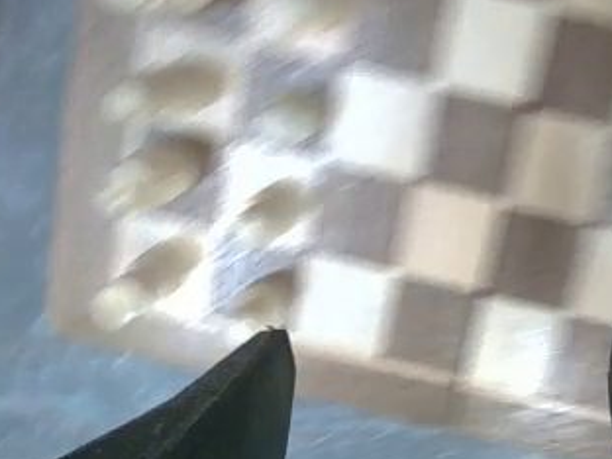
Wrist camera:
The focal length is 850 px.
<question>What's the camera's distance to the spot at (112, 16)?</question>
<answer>0.278 m.</answer>
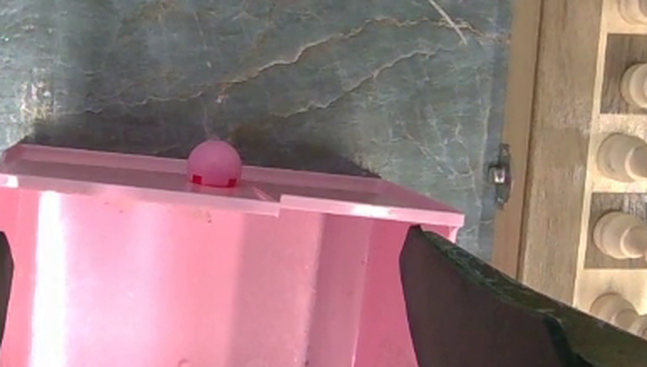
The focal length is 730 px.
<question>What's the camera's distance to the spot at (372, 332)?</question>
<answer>0.291 m.</answer>
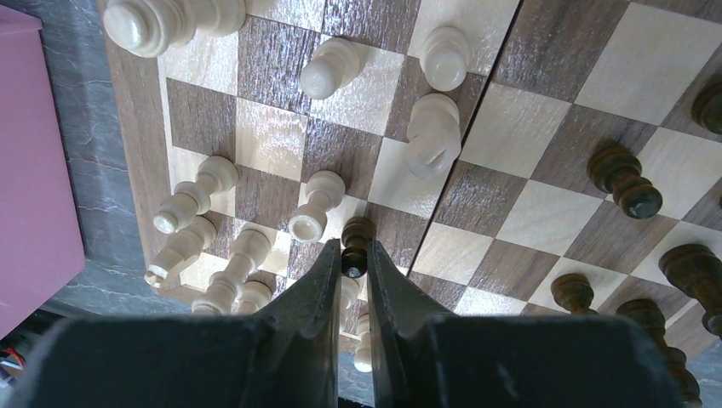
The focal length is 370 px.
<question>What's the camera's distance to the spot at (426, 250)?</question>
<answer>0.167 m.</answer>
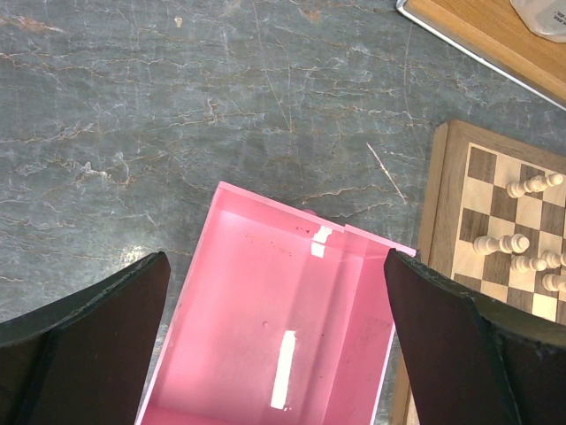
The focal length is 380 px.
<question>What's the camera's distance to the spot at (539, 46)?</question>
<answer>0.419 m.</answer>
